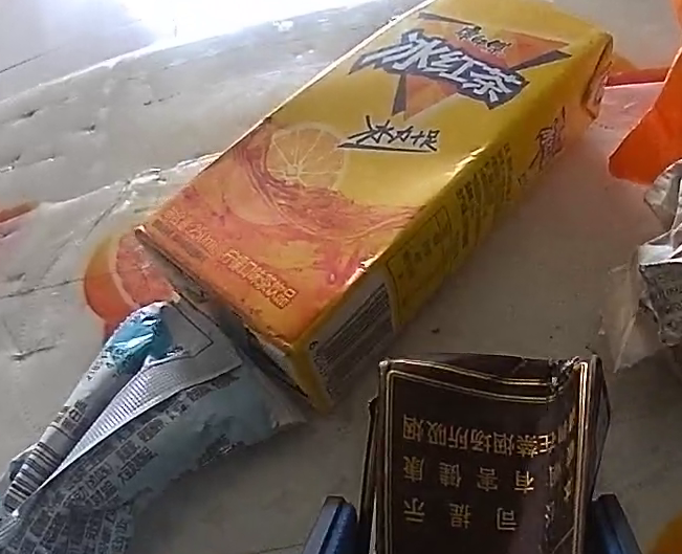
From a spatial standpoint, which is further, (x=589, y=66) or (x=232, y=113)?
(x=232, y=113)

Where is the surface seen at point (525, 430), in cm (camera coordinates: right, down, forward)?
(3.4, 2.9, 11.4)

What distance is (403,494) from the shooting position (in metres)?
0.107

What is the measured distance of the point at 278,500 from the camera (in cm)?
14.4

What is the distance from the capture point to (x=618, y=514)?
100 mm

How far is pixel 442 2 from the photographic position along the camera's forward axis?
0.596ft

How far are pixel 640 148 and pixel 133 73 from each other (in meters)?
0.193

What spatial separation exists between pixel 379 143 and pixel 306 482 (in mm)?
82

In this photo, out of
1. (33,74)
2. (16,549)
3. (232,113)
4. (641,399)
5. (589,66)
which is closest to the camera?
(16,549)

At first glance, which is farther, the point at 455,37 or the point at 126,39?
the point at 126,39

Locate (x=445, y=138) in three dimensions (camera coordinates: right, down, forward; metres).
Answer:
(0.024, -0.033, 0.150)

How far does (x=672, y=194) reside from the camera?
0.468 ft

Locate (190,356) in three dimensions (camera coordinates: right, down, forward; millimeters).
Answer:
(-36, 18, 148)

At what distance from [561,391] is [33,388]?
0.144m

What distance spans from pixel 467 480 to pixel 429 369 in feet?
0.071

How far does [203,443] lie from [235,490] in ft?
0.053

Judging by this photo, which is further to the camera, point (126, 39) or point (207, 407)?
point (126, 39)

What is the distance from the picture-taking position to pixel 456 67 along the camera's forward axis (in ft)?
0.532

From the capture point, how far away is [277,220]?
0.144 m

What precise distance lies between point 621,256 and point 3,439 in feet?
0.601

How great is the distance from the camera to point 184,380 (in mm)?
144

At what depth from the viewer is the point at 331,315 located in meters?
0.129

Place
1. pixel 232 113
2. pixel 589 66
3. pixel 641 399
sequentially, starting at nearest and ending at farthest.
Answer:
1. pixel 641 399
2. pixel 589 66
3. pixel 232 113
